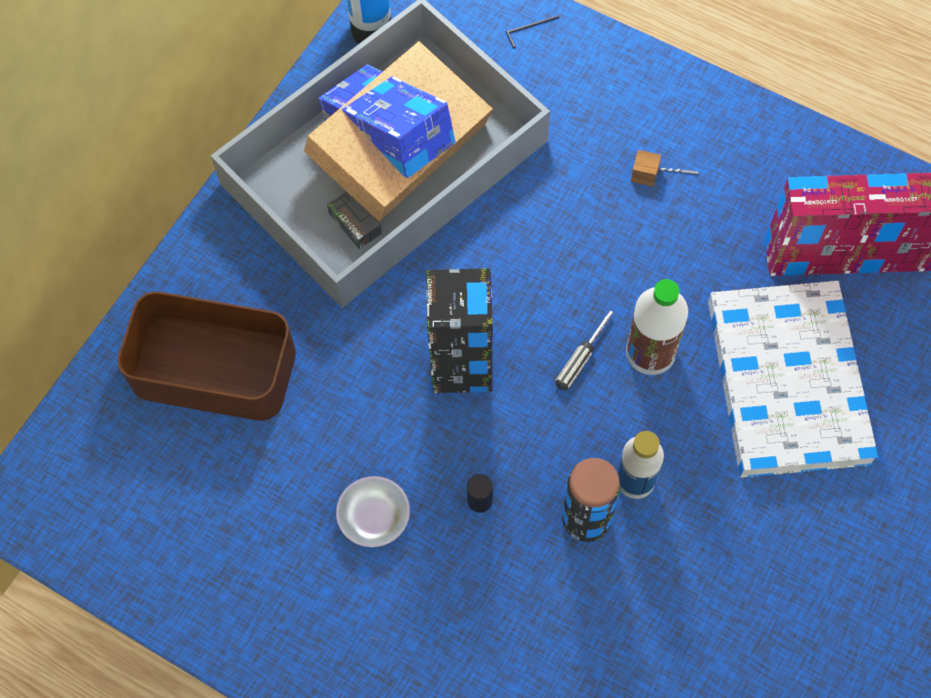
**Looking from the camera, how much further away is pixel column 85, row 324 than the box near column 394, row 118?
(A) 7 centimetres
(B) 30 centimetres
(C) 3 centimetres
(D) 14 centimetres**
(B) 30 centimetres

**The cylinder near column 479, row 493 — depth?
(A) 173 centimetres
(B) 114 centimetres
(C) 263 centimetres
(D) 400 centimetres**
(A) 173 centimetres

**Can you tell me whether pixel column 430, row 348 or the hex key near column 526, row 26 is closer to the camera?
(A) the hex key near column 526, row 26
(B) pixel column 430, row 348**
(B) pixel column 430, row 348

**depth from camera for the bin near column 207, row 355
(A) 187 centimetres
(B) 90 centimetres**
(A) 187 centimetres

